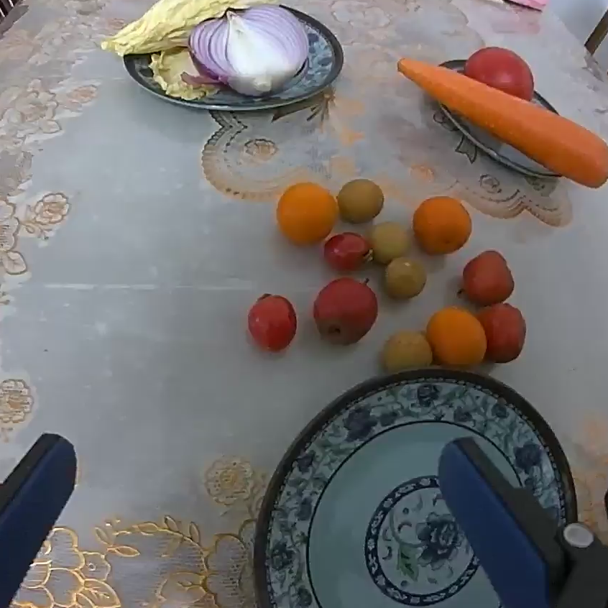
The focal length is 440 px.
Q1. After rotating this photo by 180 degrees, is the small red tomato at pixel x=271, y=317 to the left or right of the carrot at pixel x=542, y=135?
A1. Right

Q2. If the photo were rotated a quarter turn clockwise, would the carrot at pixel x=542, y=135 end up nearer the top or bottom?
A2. Bottom

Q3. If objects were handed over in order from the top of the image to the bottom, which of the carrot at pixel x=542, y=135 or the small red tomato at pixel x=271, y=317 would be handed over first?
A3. The carrot

